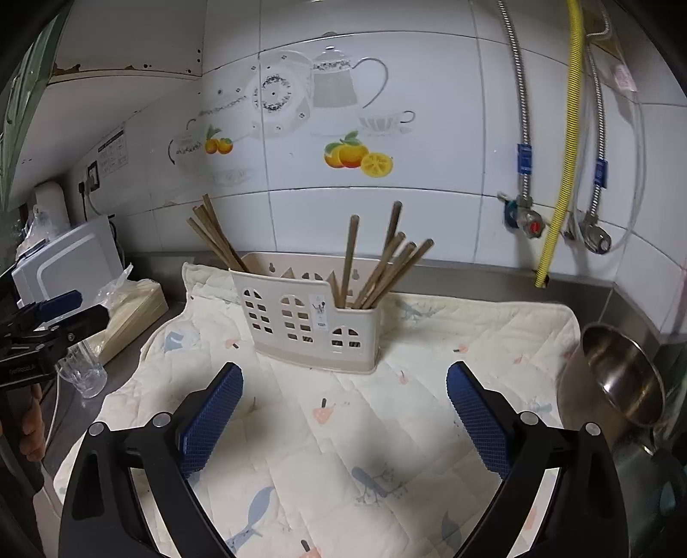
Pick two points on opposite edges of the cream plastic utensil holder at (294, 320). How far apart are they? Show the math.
True size ≈ 15.3 cm
Edges: (300, 364), (308, 255)
Size in the image = √((308 − 300)² + (364 − 255)²) = 109 px
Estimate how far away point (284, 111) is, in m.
0.325
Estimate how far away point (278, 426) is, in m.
0.278
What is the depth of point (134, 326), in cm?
42.4
